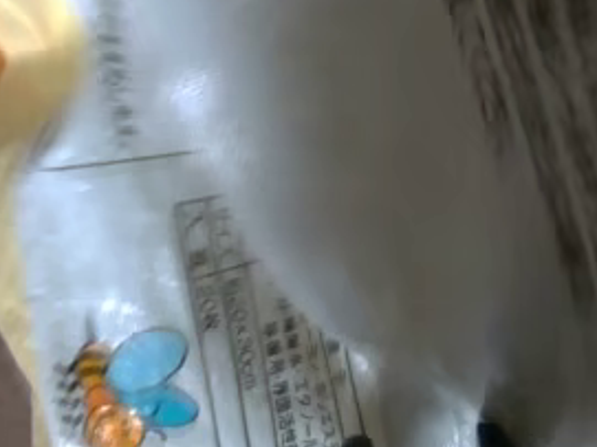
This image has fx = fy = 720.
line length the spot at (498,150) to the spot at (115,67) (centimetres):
5.6
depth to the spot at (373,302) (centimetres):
11.3
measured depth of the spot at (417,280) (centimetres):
11.2
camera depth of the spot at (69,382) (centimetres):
11.1
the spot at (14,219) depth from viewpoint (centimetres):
10.8
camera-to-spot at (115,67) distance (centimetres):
10.4
